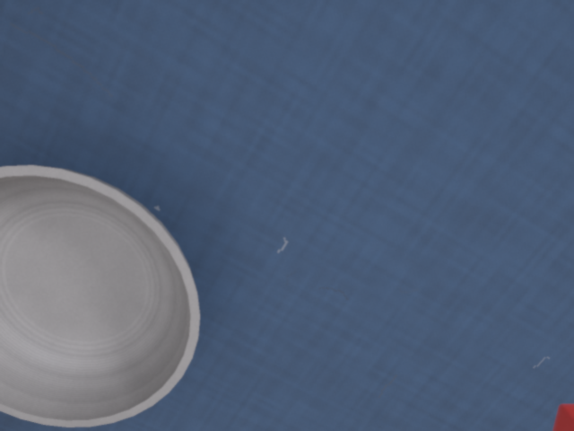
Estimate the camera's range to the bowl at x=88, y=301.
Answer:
181 millimetres
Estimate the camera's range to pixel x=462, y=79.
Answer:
157 millimetres
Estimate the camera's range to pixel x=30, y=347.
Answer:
185 millimetres
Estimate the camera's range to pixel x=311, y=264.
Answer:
180 millimetres
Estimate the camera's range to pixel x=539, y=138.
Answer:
163 millimetres
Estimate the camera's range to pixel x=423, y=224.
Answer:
174 millimetres
